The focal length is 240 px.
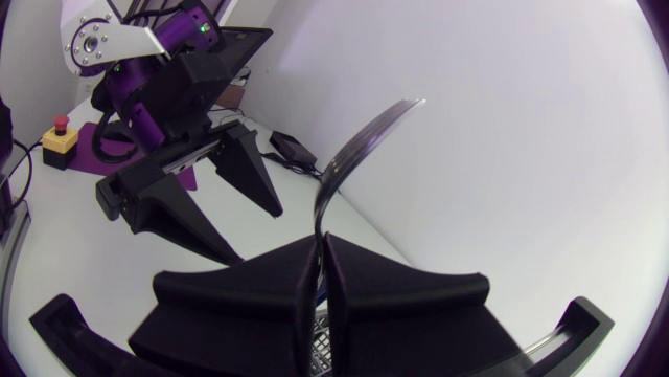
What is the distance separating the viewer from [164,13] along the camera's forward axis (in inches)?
5.80

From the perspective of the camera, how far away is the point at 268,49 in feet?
5.911

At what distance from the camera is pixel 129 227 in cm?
27.2

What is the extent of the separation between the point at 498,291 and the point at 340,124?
2.794 feet

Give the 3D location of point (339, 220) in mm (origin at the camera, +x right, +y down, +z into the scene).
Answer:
(43, 130, 699)

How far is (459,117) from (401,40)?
0.428 metres

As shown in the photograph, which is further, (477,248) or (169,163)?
(477,248)

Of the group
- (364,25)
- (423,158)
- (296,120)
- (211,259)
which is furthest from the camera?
(296,120)

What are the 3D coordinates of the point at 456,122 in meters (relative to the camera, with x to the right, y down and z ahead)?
(0.398, -0.165, 0.629)

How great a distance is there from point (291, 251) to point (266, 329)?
36mm

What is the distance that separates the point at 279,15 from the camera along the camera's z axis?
1835 mm

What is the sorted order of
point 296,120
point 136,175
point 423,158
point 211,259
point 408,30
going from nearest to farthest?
point 136,175 < point 211,259 < point 423,158 < point 408,30 < point 296,120

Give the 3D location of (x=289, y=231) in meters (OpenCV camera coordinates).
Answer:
(-0.079, 0.123, 0.514)

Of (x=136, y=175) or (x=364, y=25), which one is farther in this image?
(x=364, y=25)

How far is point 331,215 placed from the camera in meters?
0.707

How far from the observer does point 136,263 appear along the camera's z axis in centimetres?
23.4

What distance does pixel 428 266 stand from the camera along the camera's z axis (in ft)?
2.029

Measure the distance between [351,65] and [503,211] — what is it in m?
0.861

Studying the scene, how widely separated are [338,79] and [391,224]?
27.91 inches

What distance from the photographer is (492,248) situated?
0.494 metres

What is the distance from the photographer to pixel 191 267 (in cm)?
29.2

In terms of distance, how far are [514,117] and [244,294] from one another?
0.731m

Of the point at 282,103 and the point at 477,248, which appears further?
the point at 282,103
